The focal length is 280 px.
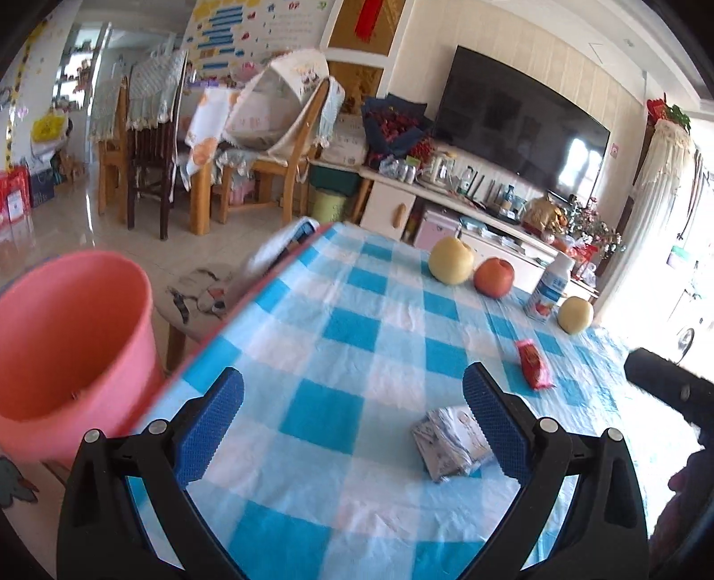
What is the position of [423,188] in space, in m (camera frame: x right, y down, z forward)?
(0.386, -0.558, 1.382)

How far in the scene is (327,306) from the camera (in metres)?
0.309

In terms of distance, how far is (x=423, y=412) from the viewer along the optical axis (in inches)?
8.57

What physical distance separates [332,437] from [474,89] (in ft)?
6.035

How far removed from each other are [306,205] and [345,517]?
1.754m

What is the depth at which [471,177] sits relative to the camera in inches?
59.86

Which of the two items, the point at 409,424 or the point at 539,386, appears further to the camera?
the point at 539,386

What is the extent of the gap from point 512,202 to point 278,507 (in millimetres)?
1891

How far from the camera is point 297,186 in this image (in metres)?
1.671

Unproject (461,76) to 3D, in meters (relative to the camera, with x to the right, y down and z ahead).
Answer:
(0.660, -1.306, 1.175)

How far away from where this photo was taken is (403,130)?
131.3 centimetres

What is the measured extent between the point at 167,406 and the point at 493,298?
1.630 feet

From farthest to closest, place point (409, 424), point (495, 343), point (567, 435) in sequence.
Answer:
1. point (495, 343)
2. point (409, 424)
3. point (567, 435)

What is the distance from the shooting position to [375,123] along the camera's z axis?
1289 millimetres

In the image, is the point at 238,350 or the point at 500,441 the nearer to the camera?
the point at 500,441

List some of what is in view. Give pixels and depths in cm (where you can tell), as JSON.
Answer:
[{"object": "pink bin", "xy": [67, 344]}, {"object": "stool", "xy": [201, 295], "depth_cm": 53.9}]

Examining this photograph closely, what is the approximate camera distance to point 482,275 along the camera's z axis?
44.6 cm

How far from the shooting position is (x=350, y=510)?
133 millimetres
